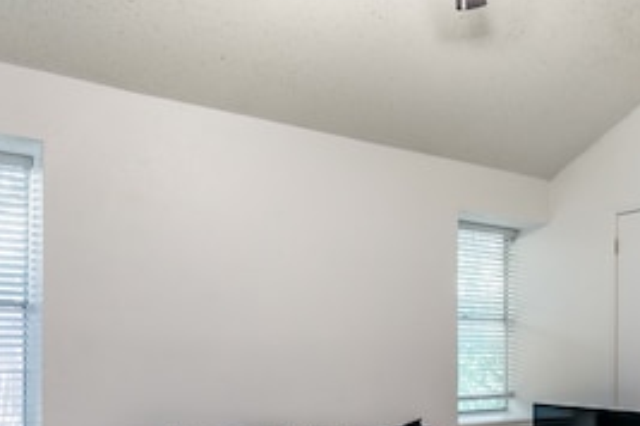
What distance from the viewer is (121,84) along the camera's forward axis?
4053 millimetres

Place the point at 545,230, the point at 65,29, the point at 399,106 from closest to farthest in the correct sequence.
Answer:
1. the point at 65,29
2. the point at 399,106
3. the point at 545,230

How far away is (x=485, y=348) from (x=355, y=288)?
1388 millimetres

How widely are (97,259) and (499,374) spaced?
9.73 ft

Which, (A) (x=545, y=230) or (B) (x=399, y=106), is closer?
(B) (x=399, y=106)

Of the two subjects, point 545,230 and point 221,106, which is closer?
point 221,106

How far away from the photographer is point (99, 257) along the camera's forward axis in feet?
12.8

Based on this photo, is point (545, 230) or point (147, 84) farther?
point (545, 230)

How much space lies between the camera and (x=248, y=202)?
4317mm

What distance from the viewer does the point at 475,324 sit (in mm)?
5334

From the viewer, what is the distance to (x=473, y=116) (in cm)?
459

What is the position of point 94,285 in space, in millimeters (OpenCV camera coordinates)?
(-1045, 379, 3875)

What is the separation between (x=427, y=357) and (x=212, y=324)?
1.42m

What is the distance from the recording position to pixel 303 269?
174 inches

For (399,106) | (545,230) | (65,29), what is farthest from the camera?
(545,230)

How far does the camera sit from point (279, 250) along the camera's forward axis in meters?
4.36

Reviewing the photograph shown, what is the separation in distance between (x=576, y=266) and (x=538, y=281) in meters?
0.39

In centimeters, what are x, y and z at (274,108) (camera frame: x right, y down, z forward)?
(-21, -55, 434)

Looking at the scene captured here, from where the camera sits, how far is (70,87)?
3.98 metres

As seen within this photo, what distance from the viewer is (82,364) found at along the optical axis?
12.4 feet

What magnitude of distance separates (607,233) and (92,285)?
3.18 metres

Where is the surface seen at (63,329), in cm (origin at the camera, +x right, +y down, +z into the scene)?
(-116, 57, 378)

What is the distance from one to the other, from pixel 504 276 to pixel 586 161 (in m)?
1.09
